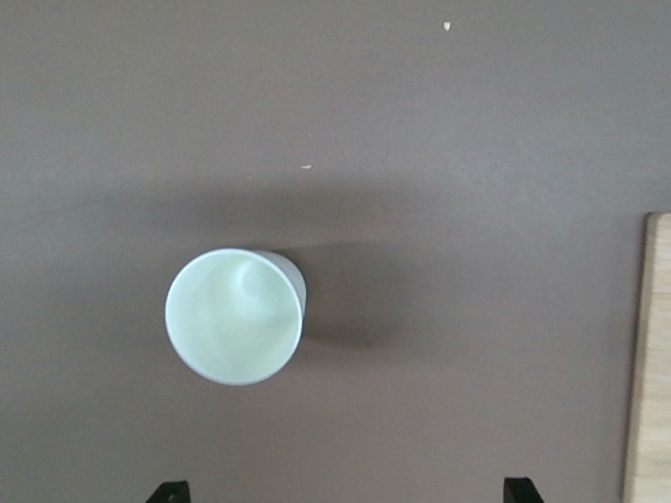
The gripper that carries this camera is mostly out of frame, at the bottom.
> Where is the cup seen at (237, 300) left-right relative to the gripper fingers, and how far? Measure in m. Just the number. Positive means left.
+0.088
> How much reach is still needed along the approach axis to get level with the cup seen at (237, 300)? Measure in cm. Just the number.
20.9
